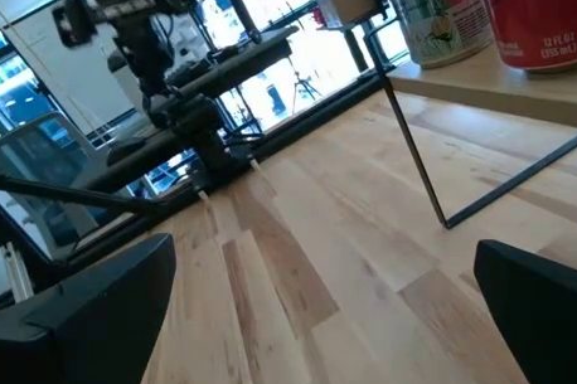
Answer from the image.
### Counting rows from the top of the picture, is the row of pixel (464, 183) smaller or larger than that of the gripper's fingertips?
smaller

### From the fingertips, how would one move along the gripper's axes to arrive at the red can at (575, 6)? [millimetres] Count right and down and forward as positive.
[+101, -66, +81]

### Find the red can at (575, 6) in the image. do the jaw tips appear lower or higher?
lower

